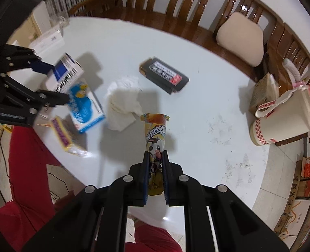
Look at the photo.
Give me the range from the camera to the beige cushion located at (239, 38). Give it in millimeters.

584 millimeters

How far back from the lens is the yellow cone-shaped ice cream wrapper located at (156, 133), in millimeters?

131 millimeters

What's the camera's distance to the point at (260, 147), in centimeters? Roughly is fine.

24 centimeters

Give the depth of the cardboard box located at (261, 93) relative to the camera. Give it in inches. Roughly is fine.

9 inches

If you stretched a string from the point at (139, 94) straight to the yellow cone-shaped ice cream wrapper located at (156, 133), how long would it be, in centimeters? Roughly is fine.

15 centimeters

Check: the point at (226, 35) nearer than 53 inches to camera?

Yes

